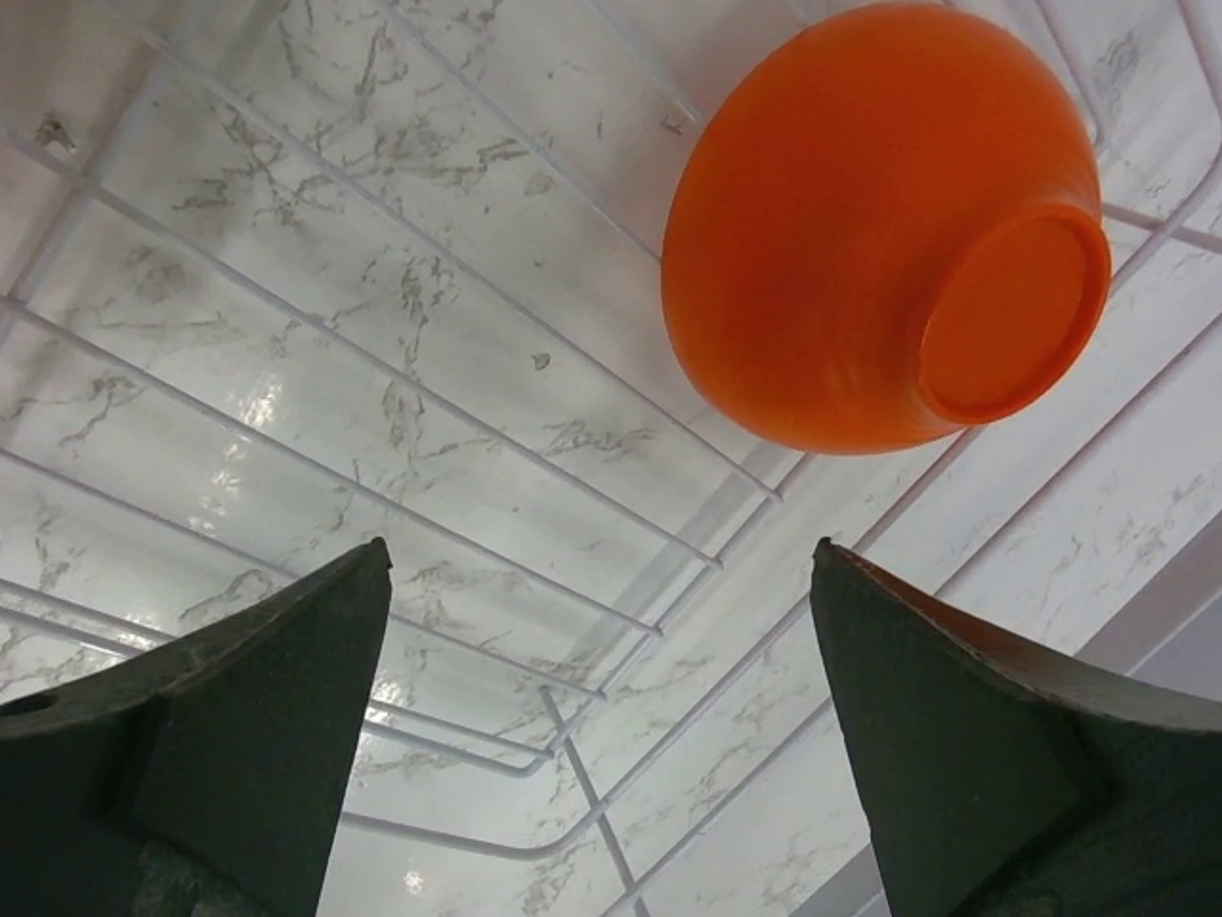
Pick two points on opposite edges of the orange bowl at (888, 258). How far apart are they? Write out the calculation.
True size ≈ 9.2 cm
Opposite edges: (664, 260), (1098, 195)
Size in pixels = √((1098 - 664)² + (260 - 195)²) = 439 px
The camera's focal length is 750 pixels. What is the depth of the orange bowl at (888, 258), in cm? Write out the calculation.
Depth = focal length × true size / size in pixels = 750 × 9.2 / 439 = 15.7 cm
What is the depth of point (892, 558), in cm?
30.2
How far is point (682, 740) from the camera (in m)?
0.318
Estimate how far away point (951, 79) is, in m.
0.141
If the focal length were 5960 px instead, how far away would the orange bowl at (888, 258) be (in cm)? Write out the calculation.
Depth = focal length × true size / size in pixels = 5960 × 9.2 / 439 = 124.9 cm
